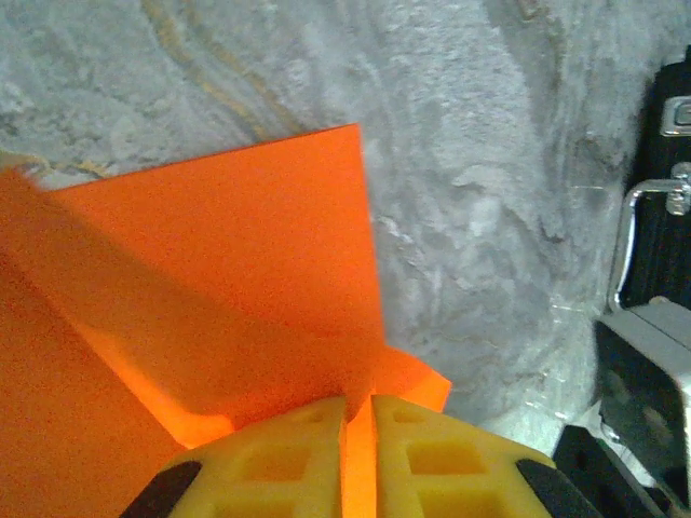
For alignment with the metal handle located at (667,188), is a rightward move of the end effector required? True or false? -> True.
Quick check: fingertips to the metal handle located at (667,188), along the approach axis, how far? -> 218 millimetres forward.
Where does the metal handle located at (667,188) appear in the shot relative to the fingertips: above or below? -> Above.
